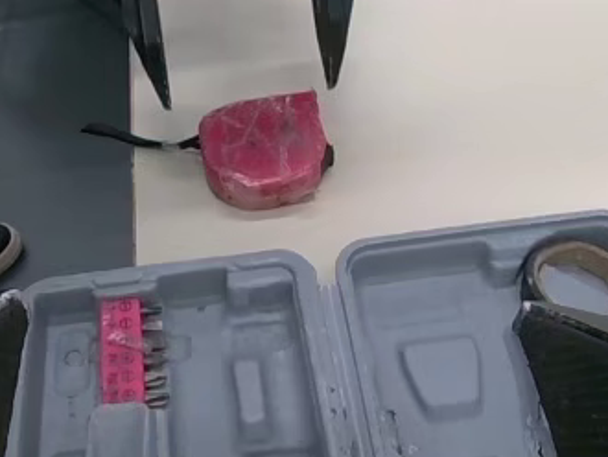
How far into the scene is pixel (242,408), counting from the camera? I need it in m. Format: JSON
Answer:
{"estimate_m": 0.255}
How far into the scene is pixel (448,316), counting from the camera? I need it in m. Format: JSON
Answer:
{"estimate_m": 0.280}
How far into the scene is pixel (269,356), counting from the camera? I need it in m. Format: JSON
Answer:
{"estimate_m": 0.268}
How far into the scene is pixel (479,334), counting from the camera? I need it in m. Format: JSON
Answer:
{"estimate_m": 0.274}
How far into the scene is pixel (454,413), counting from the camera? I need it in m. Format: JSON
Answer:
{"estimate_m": 0.254}
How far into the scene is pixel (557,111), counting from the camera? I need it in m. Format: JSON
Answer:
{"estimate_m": 0.357}
